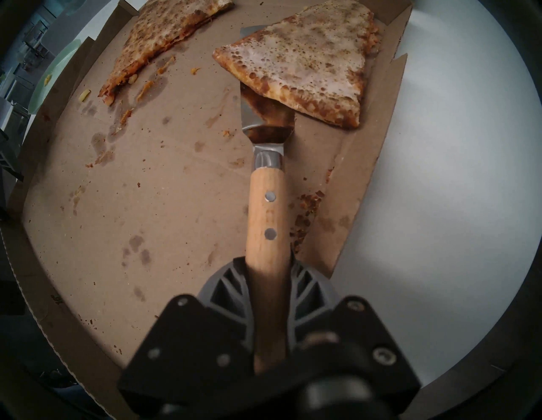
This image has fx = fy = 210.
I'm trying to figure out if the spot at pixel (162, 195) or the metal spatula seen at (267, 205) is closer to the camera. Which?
Closer: the metal spatula seen at (267, 205)
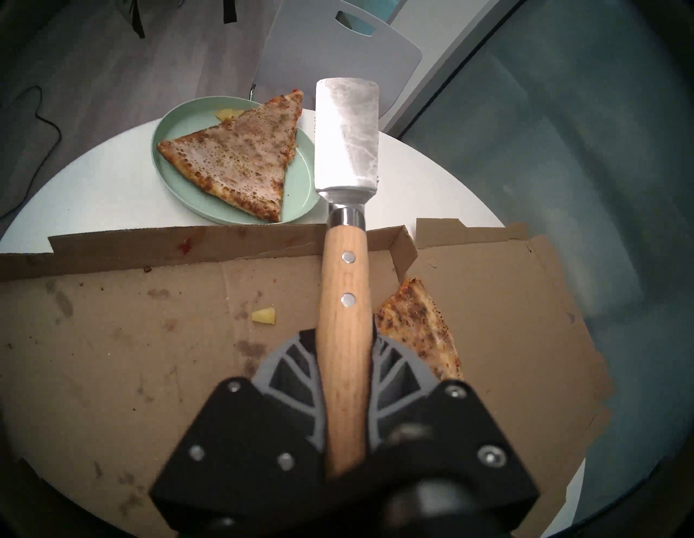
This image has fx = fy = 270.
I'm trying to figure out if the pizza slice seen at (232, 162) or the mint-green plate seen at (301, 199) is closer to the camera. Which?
Closer: the pizza slice
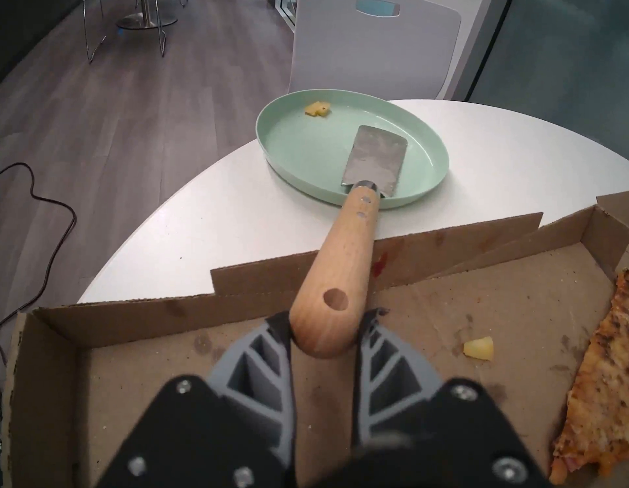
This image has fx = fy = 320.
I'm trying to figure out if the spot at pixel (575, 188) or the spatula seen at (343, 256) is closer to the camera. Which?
Closer: the spatula seen at (343, 256)
